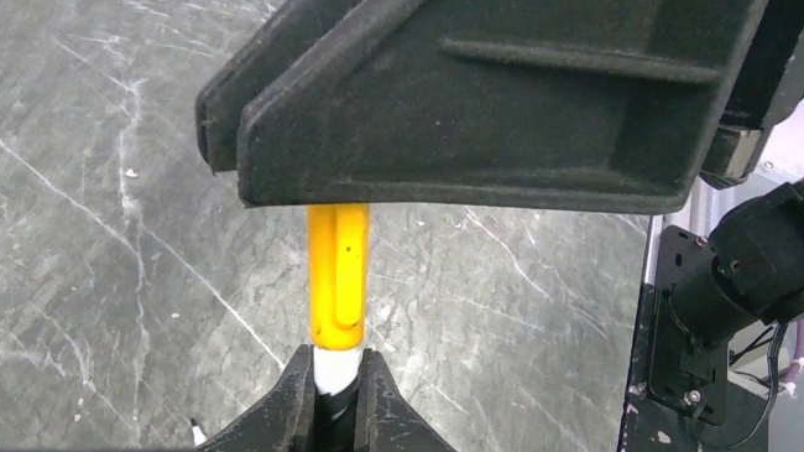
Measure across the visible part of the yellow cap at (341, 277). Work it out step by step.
Physical size ≈ 1.0 cm
Endpoints: (311, 277), (365, 277)
Apparent size = 365 − 311 = 54 px
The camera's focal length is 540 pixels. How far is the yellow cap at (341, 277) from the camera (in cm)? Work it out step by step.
Distance = focal length × physical size / apparent size = 540 × 1.0 / 54 = 10.0 cm
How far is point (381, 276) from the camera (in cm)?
44.6
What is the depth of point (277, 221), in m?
0.453
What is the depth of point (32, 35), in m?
0.502
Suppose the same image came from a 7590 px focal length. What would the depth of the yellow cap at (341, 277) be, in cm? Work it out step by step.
Distance = focal length × physical size / apparent size = 7590 × 1.0 / 54 = 140.6 cm
